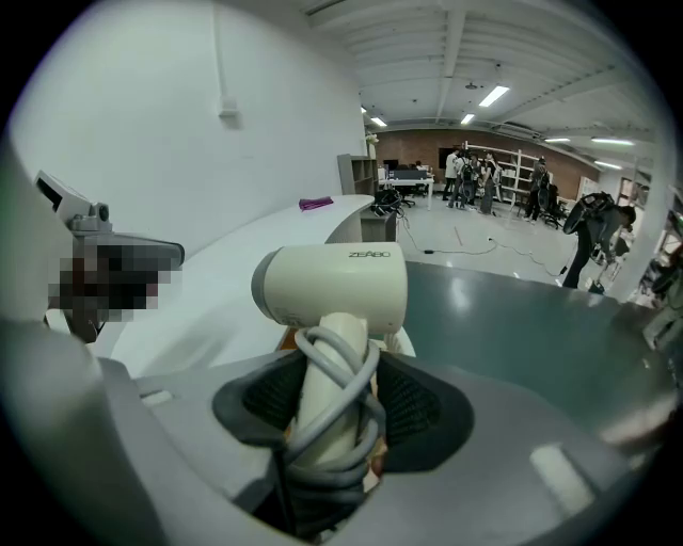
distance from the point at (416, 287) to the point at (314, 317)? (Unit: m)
roughly 1.433 meters
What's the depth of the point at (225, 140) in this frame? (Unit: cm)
I'd say 51.3 centimeters.
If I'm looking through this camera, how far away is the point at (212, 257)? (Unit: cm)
Approximately 45.4 centimeters.
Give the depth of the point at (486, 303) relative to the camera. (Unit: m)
About 1.053 meters.
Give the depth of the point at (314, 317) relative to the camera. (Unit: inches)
4.0 inches or so.
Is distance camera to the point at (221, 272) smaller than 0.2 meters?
nope
